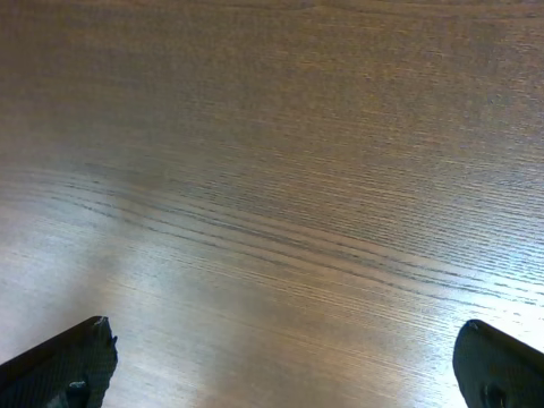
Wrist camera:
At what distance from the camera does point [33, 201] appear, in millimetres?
In this image, the depth of point [33, 201] is roughly 344 millimetres.
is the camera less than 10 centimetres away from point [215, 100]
no
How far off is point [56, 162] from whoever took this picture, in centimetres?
The camera sees point [56, 162] at a depth of 31.6 centimetres.
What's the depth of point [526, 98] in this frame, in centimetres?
From the lens, point [526, 98] is about 18.5 centimetres away.
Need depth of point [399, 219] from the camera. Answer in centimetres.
The camera is separated from point [399, 219] by 23.3 centimetres.
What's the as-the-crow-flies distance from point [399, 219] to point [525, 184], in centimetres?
The straight-line distance between point [399, 219] and point [525, 184] is 7.2 centimetres.
